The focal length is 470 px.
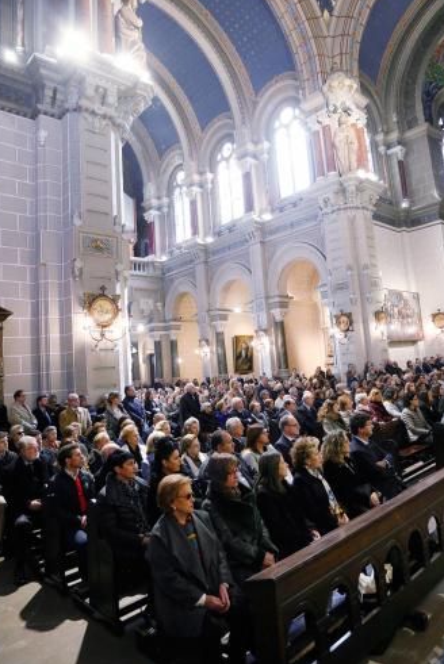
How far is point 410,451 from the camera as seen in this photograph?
6075mm

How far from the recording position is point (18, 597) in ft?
12.5

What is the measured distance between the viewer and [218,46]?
17.2m

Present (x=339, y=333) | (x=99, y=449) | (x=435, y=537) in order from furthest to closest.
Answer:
(x=339, y=333) > (x=99, y=449) > (x=435, y=537)

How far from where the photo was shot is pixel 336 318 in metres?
14.6

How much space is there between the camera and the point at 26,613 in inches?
138

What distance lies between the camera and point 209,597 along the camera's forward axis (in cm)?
239

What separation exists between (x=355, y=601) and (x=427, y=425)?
481 cm

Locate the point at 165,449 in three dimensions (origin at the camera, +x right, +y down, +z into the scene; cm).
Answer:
(-39, 83, 341)

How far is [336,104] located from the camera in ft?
48.9

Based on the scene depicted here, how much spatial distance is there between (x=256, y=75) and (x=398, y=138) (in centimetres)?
617

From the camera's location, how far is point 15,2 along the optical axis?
8.99 meters

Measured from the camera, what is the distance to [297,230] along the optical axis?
1635 cm

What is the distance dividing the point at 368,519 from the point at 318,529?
2.15 ft

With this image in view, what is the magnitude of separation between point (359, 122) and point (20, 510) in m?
15.4

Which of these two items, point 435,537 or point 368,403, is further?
point 368,403

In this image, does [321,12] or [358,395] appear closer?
[358,395]

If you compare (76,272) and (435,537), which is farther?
(76,272)

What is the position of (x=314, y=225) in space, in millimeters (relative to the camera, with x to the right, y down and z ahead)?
(3201, -3691, 15779)

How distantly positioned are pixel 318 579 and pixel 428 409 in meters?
5.52

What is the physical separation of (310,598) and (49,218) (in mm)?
7970

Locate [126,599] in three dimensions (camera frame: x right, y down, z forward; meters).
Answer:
(-0.71, 2.00, 3.69)

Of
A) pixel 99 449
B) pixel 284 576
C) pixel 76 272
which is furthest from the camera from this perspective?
pixel 76 272
